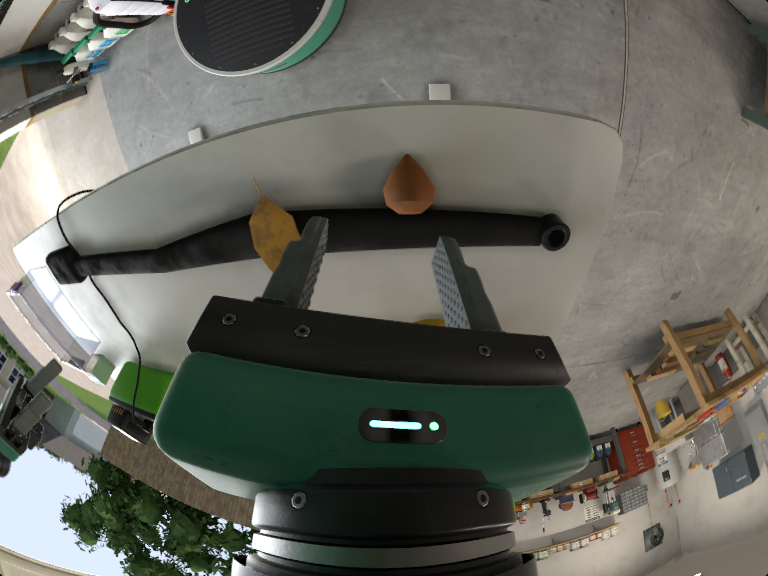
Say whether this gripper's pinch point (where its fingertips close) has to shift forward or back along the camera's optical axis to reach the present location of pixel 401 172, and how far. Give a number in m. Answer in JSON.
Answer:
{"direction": "forward", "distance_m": 0.031}

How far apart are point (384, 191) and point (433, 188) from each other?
36mm

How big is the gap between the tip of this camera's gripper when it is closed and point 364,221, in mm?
69

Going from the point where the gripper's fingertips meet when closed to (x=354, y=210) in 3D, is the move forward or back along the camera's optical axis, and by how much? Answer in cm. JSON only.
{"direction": "forward", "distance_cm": 6.4}

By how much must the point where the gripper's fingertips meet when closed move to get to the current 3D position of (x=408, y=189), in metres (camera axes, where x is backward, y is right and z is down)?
(-0.027, 0.018, -0.041)

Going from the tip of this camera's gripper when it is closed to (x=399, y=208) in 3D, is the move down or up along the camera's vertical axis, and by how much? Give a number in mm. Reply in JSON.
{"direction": "up", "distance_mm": 30}

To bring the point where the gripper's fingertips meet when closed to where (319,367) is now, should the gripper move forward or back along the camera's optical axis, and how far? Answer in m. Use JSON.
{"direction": "back", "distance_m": 0.098}

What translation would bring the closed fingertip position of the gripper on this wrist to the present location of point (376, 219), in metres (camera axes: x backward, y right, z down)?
(-0.061, -0.005, -0.027)

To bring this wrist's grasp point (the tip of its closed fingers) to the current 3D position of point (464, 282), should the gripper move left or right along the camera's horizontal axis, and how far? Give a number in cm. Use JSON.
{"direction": "right", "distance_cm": 3.7}

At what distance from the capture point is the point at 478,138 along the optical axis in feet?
0.63

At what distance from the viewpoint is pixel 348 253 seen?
10.65 inches

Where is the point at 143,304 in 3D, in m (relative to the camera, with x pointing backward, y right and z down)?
(-0.348, -0.384, 0.026)

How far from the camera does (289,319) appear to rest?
74mm

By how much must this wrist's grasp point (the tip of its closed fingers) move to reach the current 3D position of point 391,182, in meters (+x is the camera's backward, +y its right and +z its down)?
(-0.033, 0.006, -0.048)

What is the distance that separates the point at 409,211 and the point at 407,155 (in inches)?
1.74

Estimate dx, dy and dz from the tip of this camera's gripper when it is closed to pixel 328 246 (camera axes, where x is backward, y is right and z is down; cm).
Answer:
(-7.7, -4.6, -0.8)

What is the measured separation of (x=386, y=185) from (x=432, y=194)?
0.112 feet

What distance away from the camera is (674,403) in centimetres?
309.8

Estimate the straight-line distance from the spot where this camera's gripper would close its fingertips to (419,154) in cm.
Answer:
9.1

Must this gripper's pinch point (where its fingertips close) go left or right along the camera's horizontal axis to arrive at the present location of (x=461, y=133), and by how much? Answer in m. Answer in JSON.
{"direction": "right", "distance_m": 0.059}
